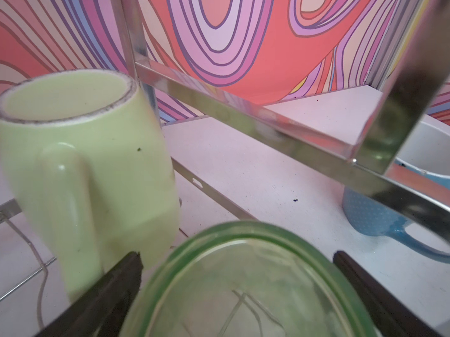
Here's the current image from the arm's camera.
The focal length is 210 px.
For someone facing the lens head-on, which arm, right or left, could reach the dish rack located at (357, 165) without crossing their body?
A) right B) left
B
If you cut the picture in two and binned the half with the mug located at (86, 161), which half, right or left, did you bin?
A) right B) left
B
